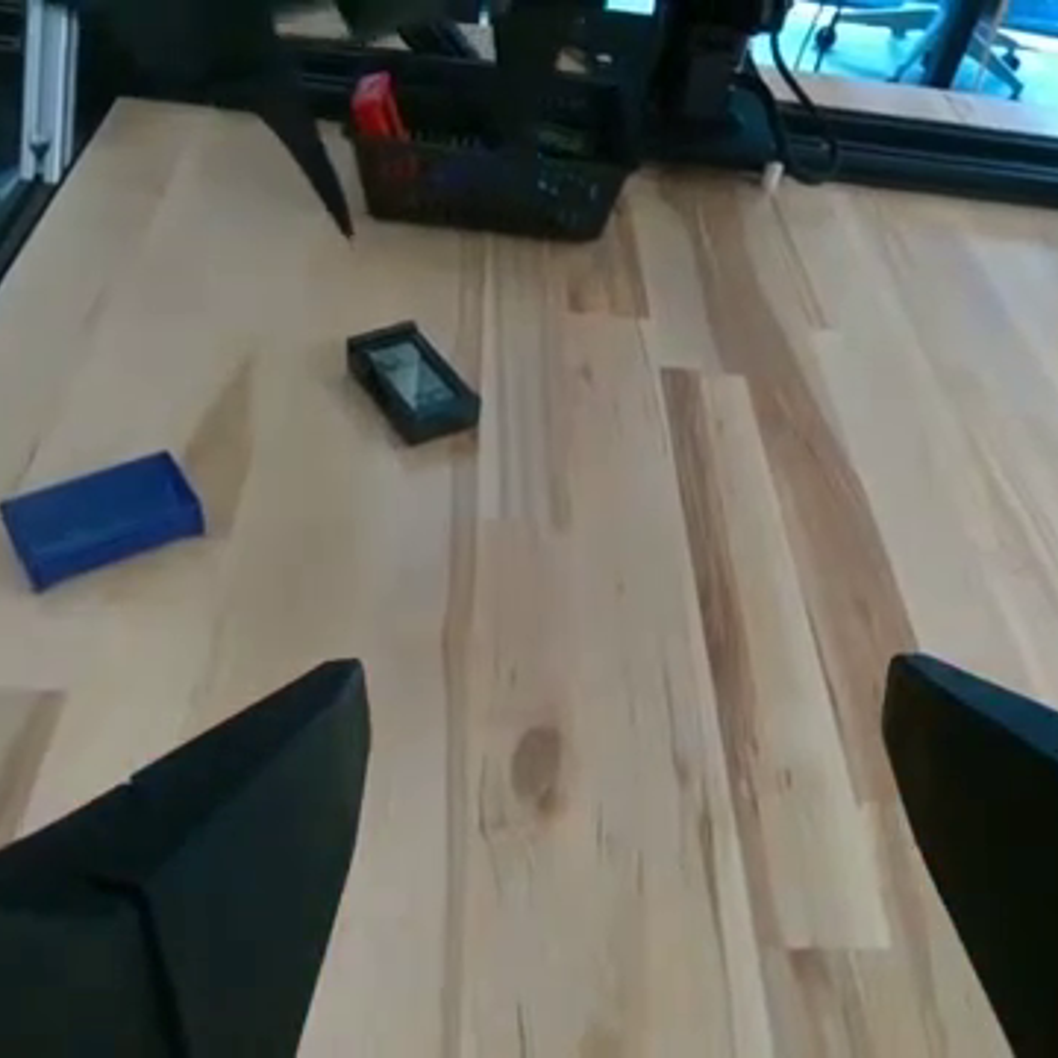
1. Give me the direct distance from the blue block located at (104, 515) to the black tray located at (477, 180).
around 27.1 cm
